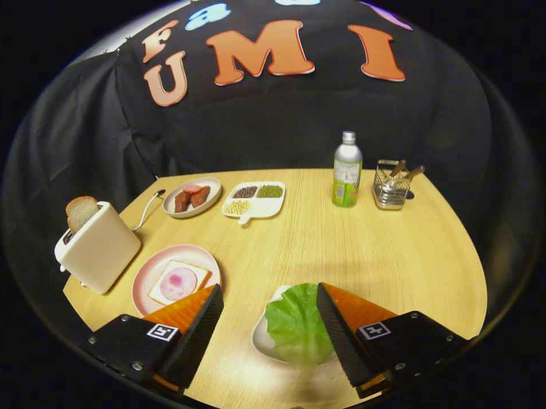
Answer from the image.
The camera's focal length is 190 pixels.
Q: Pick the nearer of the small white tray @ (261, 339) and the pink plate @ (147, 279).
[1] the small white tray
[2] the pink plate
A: 1
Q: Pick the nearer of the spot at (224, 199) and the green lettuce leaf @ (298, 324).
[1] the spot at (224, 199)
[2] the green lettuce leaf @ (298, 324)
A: 2
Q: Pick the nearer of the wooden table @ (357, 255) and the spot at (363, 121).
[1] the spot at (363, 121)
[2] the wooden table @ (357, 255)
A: 2
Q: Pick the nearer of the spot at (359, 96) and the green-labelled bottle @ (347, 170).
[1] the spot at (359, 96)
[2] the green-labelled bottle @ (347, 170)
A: 2
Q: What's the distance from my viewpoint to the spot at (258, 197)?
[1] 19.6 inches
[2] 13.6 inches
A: 1
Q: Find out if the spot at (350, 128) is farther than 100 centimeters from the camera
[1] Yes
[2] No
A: 2
